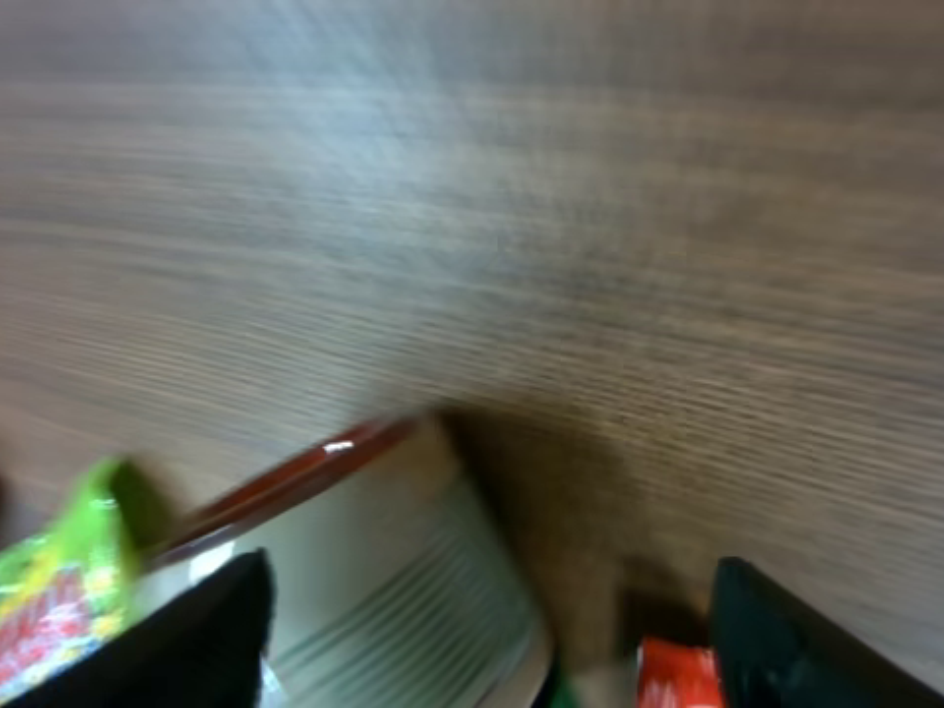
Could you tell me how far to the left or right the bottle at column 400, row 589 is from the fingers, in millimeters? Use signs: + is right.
-18
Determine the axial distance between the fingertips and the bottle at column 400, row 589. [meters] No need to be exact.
0.02
